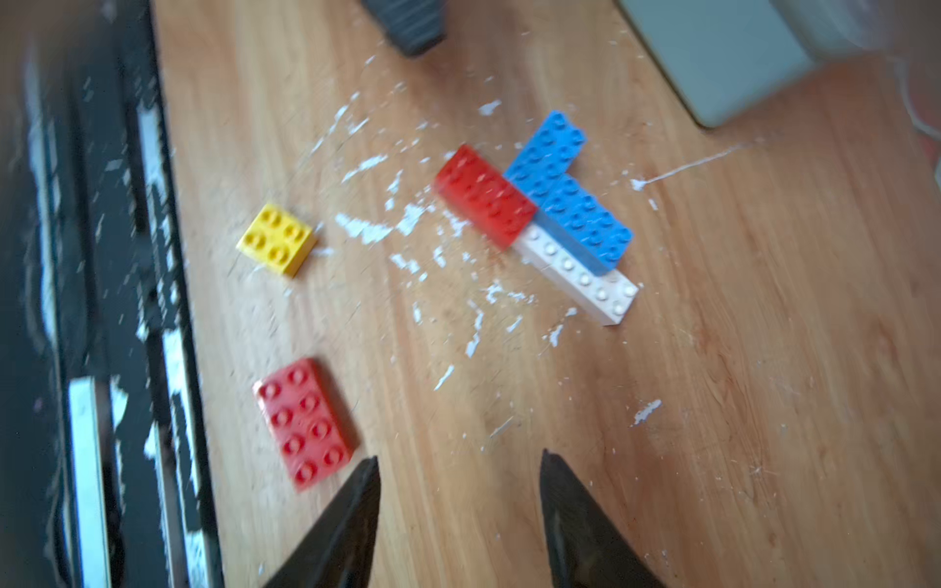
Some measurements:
Picture this frame reflected across its horizontal center line. On which side of the white lego brick located at column 603, row 295, right or left, does the yellow brick located at column 279, row 239 land?
A. right B. left
B.
Starting your eye at the yellow brick located at column 279, row 239 in the image and moving it to the white lego brick located at column 603, row 295, does your gaze move right or left?
A. left B. right
B.
If the gripper slid straight sideways into the blue brick located at column 573, row 217, which side of the blue brick located at column 573, row 217, as the camera sees it, would take the hit, right or left?
A. left B. right
A.
